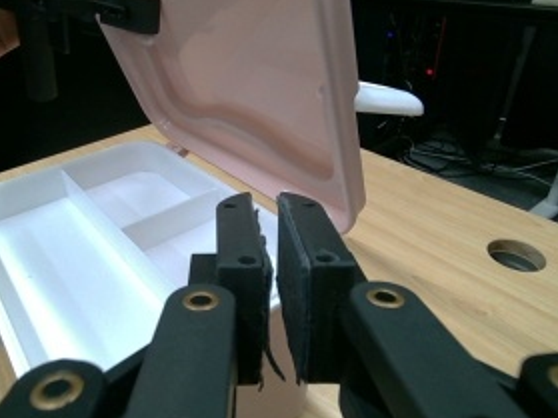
### Depth to the point at <25, 297>, please. Answer in centimetres. No need to be exact. Return JSON.
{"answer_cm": 24}

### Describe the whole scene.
A black two-fingered gripper reaches over a light wooden desk, in front of a container with a raised pink lid and a white interior split into compartments. The interior looks empty. Behind the desk it is dark, with tangled cables and a few small lights.

### I need the actual distance from the box seen at <55, 259> to the point at <25, 297>, not the on-screen one. Answer in centimetres. No need to be exact. Return JSON.
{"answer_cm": 3}

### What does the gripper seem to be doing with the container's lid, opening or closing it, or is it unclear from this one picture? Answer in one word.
Unclear

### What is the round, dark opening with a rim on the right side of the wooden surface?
It looks like a cable hole in the desktop.

### What distance separates the point at <461, 329> from the camera? Answer in centimetres. No need to be exact. Return JSON.
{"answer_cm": 37}

### what is distance of the point at <435, 87> to the camera
Answer in centimetres. No need to be exact. Return JSON.
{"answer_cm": 209}

